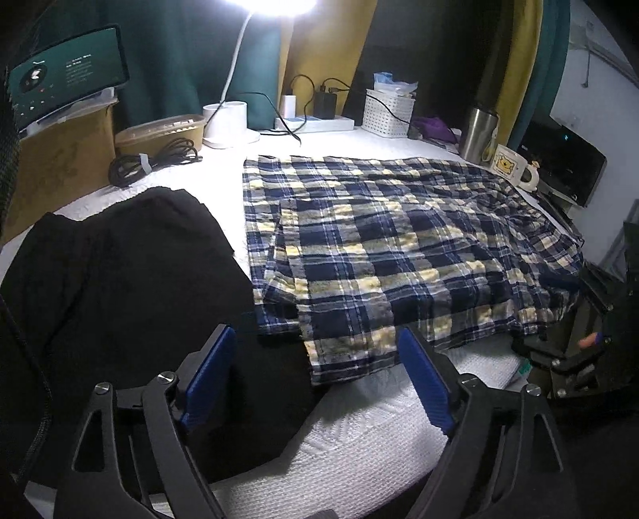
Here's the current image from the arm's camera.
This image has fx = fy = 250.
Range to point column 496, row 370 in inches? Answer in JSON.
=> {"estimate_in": 5.6}
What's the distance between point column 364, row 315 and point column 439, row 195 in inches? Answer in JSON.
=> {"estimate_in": 10.8}
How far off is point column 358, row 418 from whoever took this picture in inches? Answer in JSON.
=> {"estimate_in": 4.6}
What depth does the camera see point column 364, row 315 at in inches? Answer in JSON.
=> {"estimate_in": 5.6}
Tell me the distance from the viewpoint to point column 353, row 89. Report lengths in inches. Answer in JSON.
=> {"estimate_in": 20.0}
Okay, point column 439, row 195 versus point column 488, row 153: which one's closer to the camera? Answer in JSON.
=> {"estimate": "point column 439, row 195"}
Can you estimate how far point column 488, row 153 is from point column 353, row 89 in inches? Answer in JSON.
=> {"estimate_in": 15.2}
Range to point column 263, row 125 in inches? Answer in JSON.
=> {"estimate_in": 18.2}
